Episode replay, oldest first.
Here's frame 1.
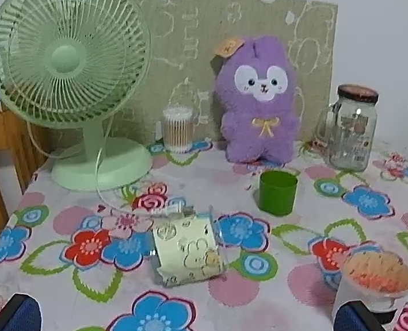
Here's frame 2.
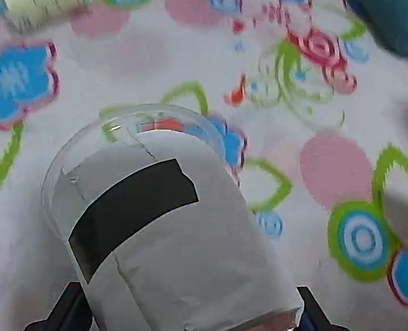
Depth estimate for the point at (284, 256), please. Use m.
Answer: I'd say 0.20 meters.
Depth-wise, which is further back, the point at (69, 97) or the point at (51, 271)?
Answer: The point at (69, 97) is further away.
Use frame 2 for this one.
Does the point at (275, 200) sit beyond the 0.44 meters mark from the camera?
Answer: no
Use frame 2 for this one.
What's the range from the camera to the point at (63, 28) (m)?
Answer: Estimated at 0.28 meters.
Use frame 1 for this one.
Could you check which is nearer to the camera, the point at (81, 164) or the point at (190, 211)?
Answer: The closer one is the point at (190, 211).
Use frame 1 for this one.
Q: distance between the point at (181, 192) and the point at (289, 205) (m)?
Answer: I'd say 0.16 meters.
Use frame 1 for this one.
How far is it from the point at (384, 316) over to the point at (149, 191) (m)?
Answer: Around 0.37 meters, point to point.
